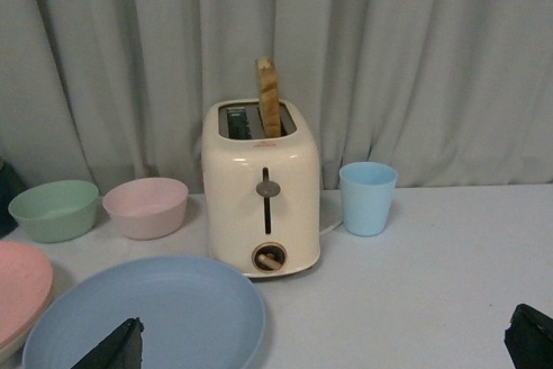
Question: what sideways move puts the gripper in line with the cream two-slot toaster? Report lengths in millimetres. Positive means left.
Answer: +19

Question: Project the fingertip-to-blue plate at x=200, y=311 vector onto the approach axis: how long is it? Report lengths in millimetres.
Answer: 292

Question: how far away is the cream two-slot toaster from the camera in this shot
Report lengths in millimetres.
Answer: 463

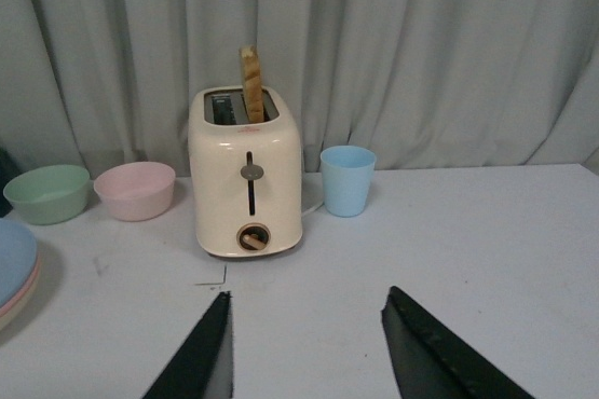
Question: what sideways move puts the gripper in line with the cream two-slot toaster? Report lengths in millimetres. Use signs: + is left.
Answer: +19

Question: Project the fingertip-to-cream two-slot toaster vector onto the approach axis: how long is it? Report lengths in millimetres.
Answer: 344

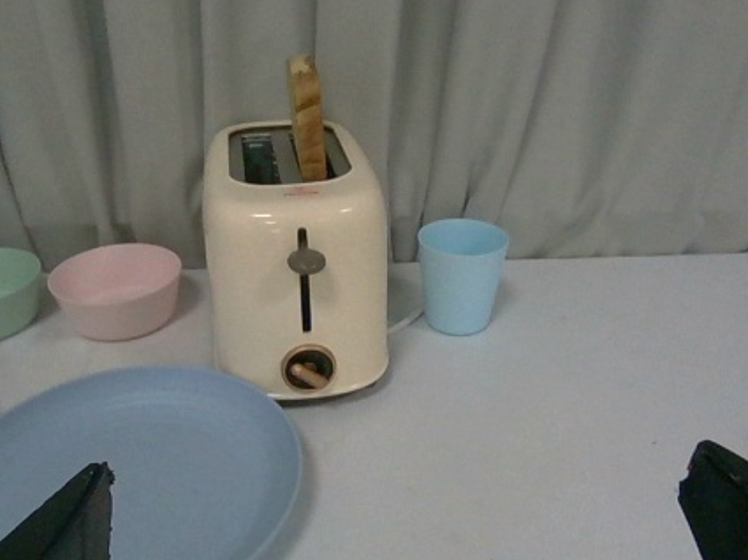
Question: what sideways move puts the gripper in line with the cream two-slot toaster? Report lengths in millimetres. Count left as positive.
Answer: +18

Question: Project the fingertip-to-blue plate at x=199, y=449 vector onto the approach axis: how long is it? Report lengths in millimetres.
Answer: 295

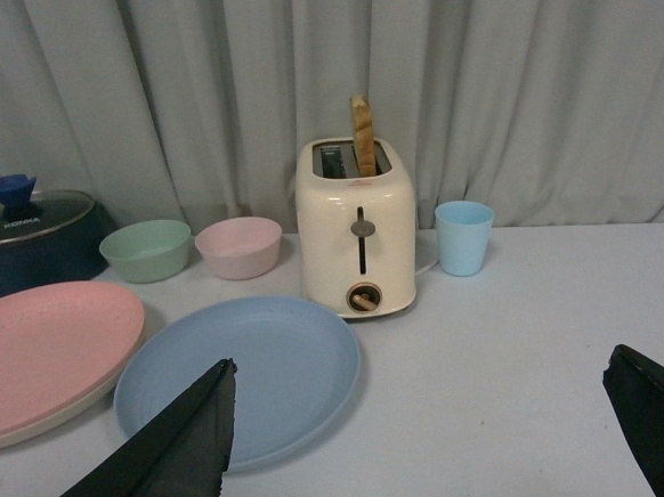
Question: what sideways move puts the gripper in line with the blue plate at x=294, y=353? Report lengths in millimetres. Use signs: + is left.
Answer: +84

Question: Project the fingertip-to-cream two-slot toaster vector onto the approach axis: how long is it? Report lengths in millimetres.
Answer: 346

